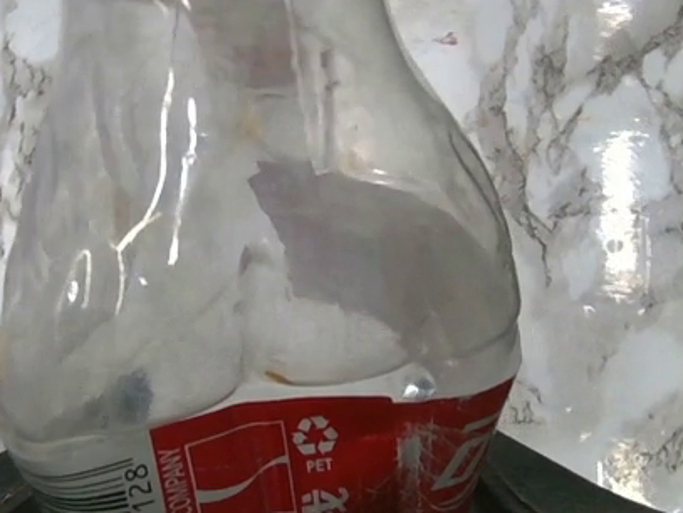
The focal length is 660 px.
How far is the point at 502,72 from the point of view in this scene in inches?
12.60

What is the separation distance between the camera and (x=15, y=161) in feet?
1.166

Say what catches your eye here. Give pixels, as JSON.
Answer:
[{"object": "red label", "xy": [287, 512]}]

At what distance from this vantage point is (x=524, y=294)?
0.297 metres

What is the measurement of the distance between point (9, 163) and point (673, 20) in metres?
0.340

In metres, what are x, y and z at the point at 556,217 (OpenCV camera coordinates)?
(0.096, -0.017, 0.302)

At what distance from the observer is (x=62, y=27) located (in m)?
0.364

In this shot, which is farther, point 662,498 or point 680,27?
point 680,27

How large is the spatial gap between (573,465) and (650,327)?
0.068m

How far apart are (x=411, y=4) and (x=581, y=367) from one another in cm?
19.2

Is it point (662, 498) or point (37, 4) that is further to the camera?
point (37, 4)

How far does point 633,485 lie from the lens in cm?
27.3

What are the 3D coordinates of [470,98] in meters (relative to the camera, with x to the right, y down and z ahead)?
(0.061, -0.074, 0.320)

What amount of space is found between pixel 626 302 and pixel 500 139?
92 mm

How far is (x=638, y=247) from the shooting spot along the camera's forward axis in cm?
29.4

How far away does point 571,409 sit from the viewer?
283 mm

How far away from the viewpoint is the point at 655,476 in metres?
0.273
